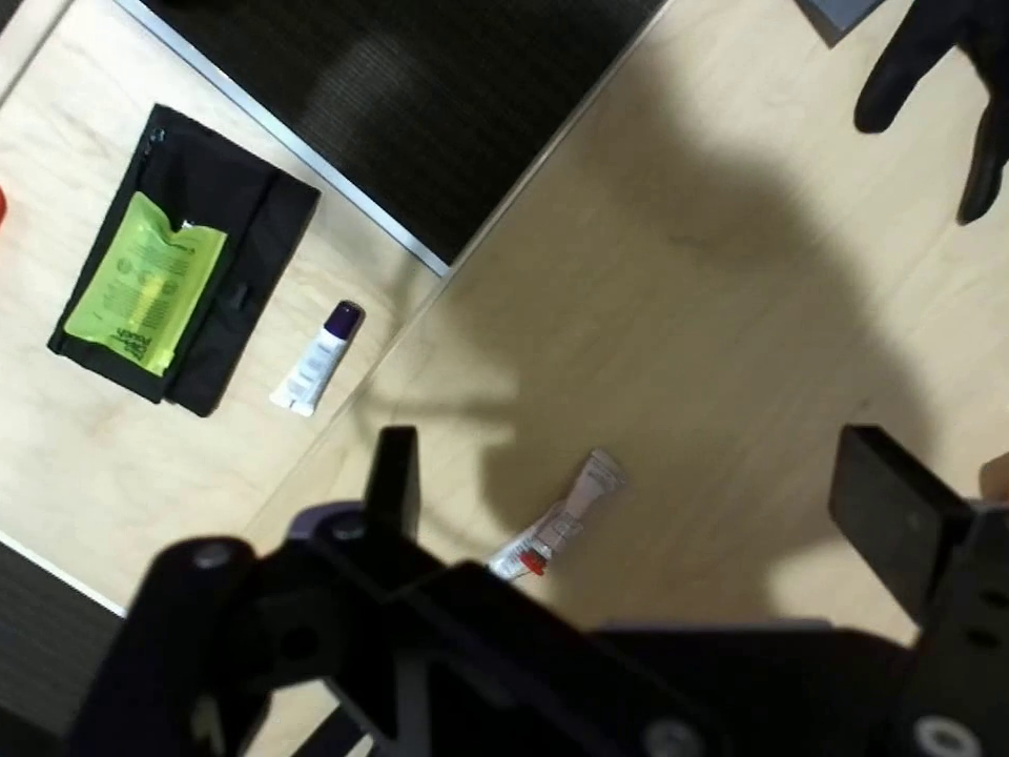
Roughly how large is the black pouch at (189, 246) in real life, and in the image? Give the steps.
Actual size ≈ 16.6 cm
Opposite edges: (120, 385), (239, 147)
Size in the image = sqrt((239 - 120)^2 + (385 - 147)^2) = 266 px
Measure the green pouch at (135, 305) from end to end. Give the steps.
Actual size ≈ 8.4 cm
Opposite edges: (114, 351), (172, 230)
Size in the image = sqrt((172 - 114)^2 + (351 - 230)^2) = 134 px
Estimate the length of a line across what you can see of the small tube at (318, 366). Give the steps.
Actual size ≈ 8.2 cm
Opposite edges: (288, 408), (361, 310)
Size in the image = sqrt((361 - 288)^2 + (408 - 310)^2) = 122 px
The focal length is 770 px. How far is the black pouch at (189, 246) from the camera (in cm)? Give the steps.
Depth = focal length * actual size / size in the image = 770 * 16.6 / 266 = 48.1 cm
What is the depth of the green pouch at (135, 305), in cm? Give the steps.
Depth = focal length * actual size / size in the image = 770 * 8.4 / 134 = 48.3 cm
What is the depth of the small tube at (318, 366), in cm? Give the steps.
Depth = focal length * actual size / size in the image = 770 * 8.2 / 122 = 51.8 cm
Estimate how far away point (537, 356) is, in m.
0.437
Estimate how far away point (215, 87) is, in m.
0.454
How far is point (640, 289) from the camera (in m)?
0.429
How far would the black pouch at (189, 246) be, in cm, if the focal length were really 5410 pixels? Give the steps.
Depth = focal length * actual size / size in the image = 5410 * 16.6 / 266 = 337.6 cm
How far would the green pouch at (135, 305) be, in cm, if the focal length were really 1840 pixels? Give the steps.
Depth = focal length * actual size / size in the image = 1840 * 8.4 / 134 = 115.3 cm
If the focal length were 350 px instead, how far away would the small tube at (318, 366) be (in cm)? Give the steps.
Depth = focal length * actual size / size in the image = 350 * 8.2 / 122 = 23.5 cm
